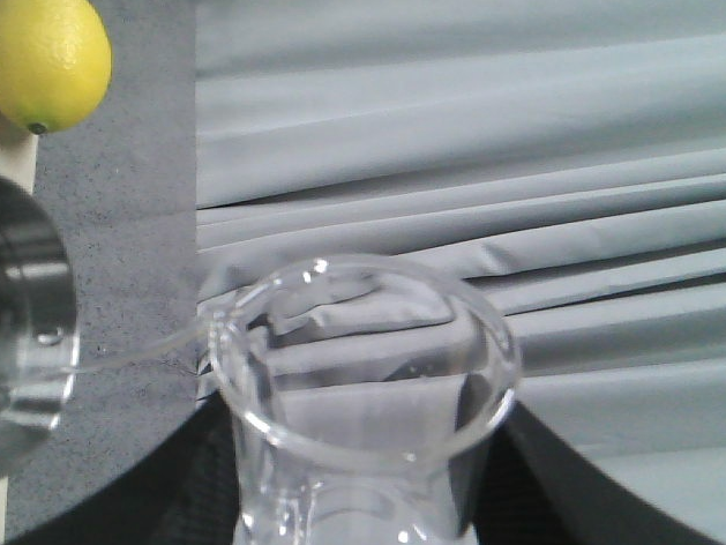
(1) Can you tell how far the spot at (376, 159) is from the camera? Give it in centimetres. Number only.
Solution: 70.2
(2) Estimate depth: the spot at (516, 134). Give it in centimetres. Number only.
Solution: 69.6
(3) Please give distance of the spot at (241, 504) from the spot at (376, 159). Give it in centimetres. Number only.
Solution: 62.8
